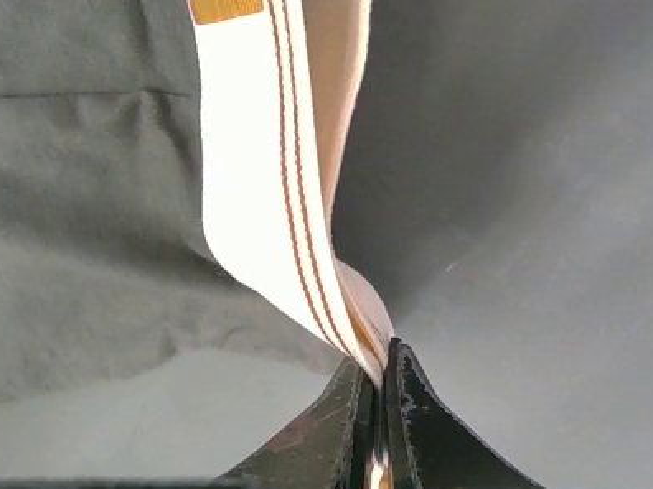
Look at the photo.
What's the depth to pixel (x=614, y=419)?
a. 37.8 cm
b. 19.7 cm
b

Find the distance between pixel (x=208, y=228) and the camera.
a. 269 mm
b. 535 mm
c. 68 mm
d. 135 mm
d

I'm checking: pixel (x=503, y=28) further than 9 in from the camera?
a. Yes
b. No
b

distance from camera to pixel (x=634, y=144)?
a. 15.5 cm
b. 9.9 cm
a

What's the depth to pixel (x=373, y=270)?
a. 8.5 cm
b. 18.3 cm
b

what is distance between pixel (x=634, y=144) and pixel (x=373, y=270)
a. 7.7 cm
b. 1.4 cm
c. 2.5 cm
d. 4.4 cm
a

